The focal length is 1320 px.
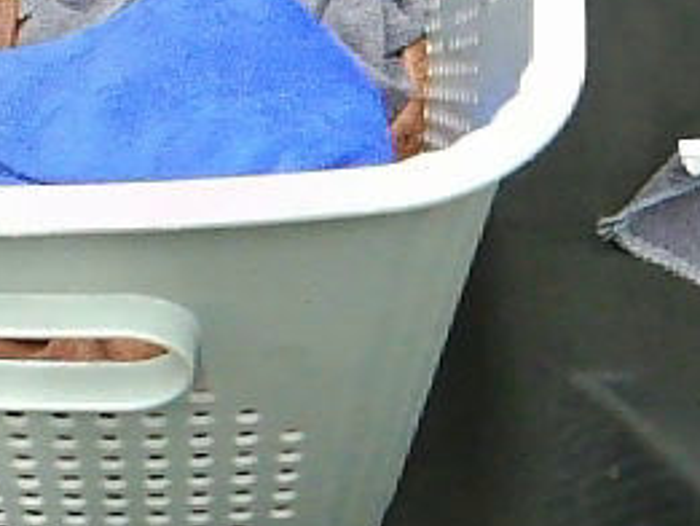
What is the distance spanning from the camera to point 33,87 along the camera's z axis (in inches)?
16.51

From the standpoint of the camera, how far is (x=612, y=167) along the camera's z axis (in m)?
0.496

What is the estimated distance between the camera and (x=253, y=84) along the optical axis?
41.6 cm

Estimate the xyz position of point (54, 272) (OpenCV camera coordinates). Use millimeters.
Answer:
(-53, 2, 235)

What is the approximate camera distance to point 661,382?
1.454ft

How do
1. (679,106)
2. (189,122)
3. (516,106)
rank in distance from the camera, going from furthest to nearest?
(679,106) → (189,122) → (516,106)

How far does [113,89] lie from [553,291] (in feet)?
0.528

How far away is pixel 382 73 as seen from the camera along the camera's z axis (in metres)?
0.438

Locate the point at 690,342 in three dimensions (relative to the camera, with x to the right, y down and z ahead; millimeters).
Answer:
(107, 24, 453)

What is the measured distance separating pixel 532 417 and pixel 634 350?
44 mm

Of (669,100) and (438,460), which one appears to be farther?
(669,100)

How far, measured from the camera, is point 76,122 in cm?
40.9

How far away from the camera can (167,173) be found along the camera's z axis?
39.5 centimetres

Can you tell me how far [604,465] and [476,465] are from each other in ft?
1.005

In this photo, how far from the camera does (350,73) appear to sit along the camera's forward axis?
0.428m

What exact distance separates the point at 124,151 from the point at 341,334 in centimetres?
15.6

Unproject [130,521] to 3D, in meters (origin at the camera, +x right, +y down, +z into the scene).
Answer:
(-0.055, 0.064, 0.334)

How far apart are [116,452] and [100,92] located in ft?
0.497

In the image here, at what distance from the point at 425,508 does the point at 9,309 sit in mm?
195

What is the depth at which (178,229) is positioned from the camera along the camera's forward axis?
22.2cm

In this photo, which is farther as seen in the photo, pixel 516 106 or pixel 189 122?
pixel 189 122

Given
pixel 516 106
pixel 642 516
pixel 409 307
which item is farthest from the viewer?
pixel 409 307
